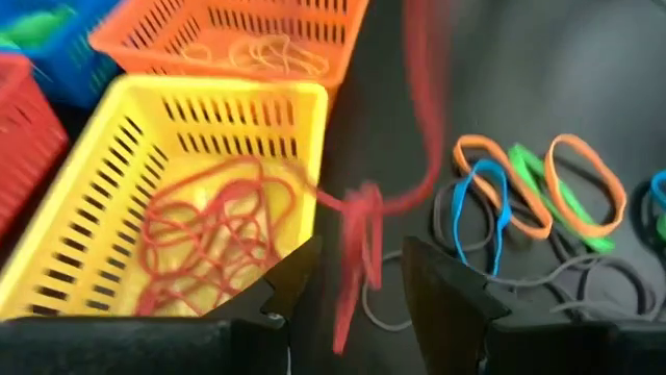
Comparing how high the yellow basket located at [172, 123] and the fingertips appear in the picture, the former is higher.
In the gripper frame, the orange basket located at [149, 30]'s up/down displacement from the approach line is 81 mm up.
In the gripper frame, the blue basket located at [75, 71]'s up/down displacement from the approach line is 54 mm up.
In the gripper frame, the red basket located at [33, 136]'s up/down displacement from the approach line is 18 mm up.
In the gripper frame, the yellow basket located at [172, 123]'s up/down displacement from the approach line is 25 mm up.
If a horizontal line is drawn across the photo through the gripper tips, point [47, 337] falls below it.
